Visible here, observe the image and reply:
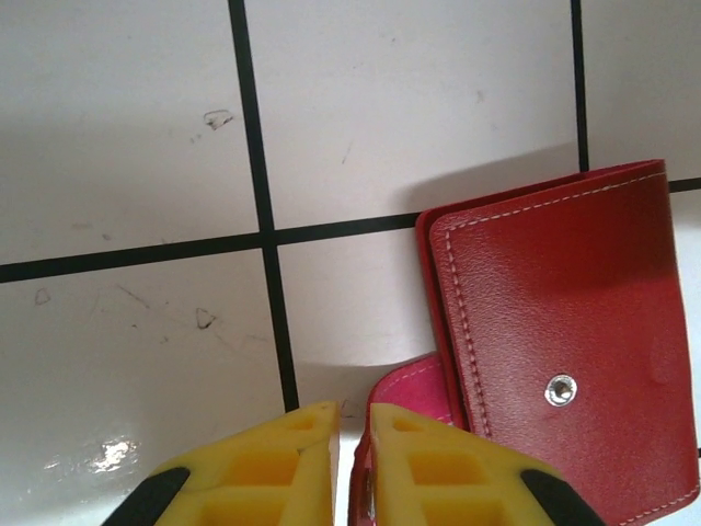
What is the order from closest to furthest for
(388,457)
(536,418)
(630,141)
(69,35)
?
(388,457)
(69,35)
(536,418)
(630,141)

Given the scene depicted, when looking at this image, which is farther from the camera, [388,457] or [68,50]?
[68,50]

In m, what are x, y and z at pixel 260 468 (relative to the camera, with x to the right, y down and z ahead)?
(-0.015, 0.034, 0.071)

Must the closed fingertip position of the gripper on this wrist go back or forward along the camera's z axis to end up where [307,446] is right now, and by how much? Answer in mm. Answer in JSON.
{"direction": "back", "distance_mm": 23}

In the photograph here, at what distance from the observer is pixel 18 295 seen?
0.311 ft

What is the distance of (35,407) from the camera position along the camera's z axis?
9.8 cm

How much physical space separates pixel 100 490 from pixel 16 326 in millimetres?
44

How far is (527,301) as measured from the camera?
0.113 metres

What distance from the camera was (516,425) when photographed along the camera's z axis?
0.116m

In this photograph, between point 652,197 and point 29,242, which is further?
point 652,197

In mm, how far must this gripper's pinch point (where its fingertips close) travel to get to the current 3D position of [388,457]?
28

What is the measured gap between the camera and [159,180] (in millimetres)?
101

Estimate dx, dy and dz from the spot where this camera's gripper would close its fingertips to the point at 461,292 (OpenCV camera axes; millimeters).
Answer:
(27, -28, 14)

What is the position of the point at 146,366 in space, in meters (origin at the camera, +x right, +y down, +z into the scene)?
(-0.049, 0.024, 0.104)

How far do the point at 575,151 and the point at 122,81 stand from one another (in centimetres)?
12.7

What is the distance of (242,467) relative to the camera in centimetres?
7.0

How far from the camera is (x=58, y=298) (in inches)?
3.82

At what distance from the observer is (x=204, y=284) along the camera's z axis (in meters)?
0.106

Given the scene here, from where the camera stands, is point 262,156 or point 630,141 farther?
point 630,141

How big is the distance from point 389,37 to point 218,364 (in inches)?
3.75

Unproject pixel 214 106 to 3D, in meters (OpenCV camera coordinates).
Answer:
(-0.032, -0.038, 0.103)

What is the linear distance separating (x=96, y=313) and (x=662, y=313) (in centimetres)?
15.2

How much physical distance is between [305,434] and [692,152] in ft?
0.522

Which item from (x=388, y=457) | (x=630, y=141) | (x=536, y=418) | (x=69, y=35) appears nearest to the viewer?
(x=388, y=457)

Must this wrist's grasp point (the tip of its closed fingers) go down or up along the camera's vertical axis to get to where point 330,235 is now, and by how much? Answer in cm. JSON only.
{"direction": "up", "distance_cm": 4.2}

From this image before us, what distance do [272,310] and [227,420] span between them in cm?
3.0

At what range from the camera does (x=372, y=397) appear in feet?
0.387
